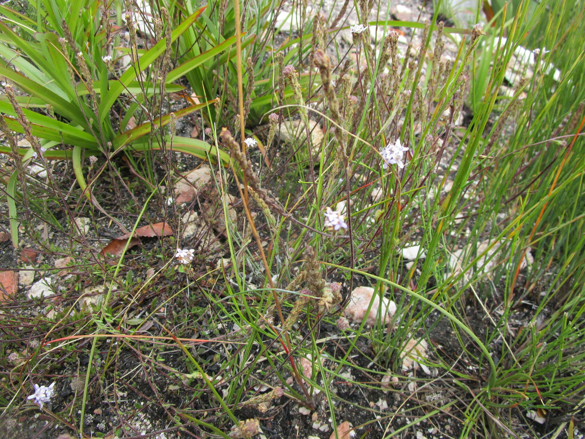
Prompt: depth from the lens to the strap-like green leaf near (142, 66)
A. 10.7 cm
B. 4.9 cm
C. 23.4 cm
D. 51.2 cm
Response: D

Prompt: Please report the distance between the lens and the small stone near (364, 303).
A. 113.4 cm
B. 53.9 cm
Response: B

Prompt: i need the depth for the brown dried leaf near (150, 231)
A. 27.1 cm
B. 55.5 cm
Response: B

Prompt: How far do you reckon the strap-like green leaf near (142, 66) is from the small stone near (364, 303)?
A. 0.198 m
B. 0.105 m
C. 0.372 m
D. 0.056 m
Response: C

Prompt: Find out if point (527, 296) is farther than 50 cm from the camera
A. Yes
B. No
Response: A

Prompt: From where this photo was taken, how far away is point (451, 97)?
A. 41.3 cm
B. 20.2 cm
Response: A

